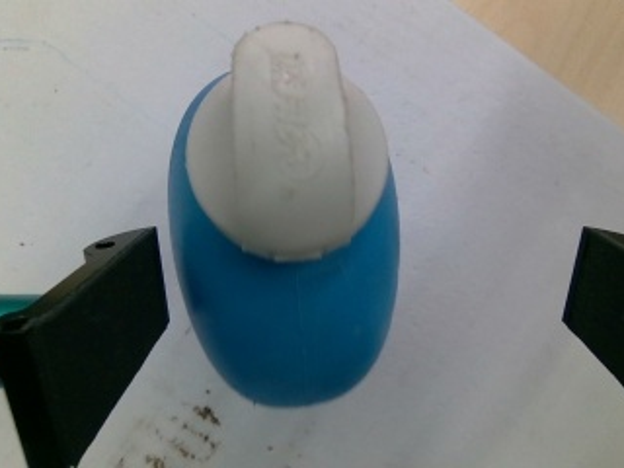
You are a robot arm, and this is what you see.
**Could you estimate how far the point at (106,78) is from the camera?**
About 0.265 m.

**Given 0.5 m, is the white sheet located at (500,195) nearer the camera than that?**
Yep.

